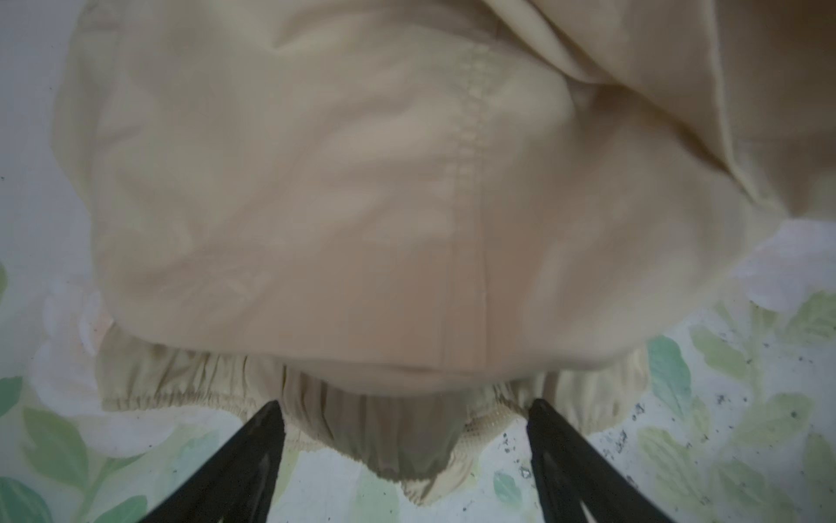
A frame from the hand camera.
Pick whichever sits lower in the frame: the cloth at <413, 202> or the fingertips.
the fingertips

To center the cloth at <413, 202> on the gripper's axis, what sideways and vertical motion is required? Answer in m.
right by 0.003; up by 0.060

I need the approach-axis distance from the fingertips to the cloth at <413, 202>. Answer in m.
0.026

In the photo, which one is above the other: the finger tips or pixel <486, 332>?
pixel <486, 332>

